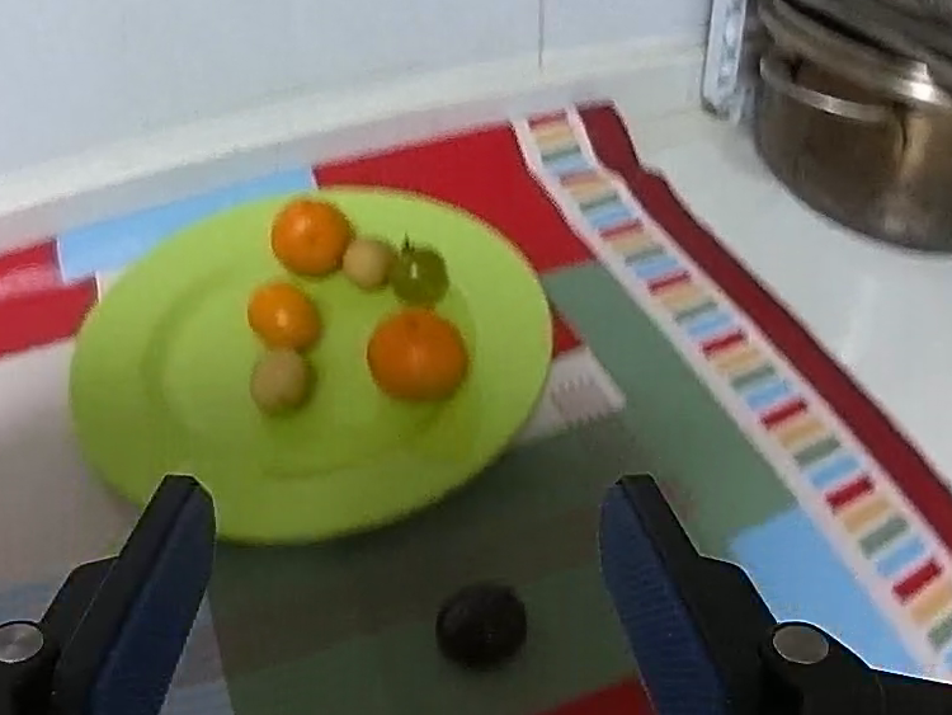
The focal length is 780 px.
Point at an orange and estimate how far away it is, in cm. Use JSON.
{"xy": [411, 353], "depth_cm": 31.3}
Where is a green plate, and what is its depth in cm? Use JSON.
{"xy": [165, 358], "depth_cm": 35.6}
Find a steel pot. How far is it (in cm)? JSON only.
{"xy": [856, 123], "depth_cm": 36.4}
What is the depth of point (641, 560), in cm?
9.4
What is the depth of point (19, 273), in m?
0.409
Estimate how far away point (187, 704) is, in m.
0.230
